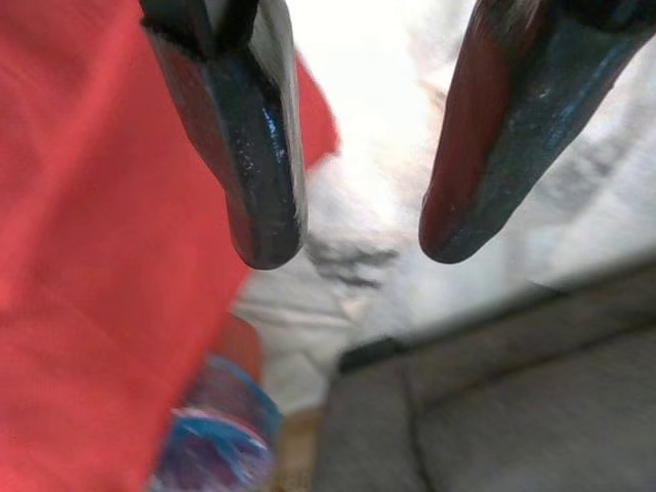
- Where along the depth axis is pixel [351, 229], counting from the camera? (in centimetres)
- about 75.5 cm
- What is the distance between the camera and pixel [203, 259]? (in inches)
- about 15.0 in
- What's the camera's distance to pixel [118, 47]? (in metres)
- about 0.316 m
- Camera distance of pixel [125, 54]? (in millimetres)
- about 317 mm
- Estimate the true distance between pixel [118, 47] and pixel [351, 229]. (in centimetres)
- about 50.0 cm
